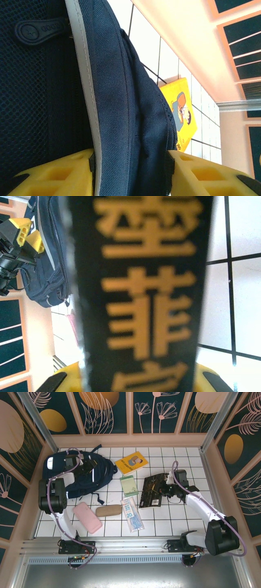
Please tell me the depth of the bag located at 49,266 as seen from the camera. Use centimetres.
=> 44.8 cm.
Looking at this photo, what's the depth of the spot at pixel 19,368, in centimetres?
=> 66.9 cm.
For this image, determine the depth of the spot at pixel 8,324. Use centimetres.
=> 65.0 cm.
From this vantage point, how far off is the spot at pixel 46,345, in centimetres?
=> 72.8 cm.
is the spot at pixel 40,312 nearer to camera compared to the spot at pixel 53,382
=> No.
